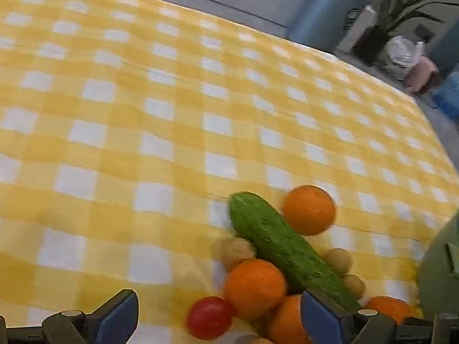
The breadth of the red tomato at column 210, row 317 is about 2.8 centimetres.
Looking at the cucumber at column 287, row 257 and the blue bin at column 327, row 9, what sits nearer the lens is the cucumber.
In the depth comparison of the red tomato at column 210, row 317 and the yellow checked cloth at column 19, row 115, the closer one is the red tomato.
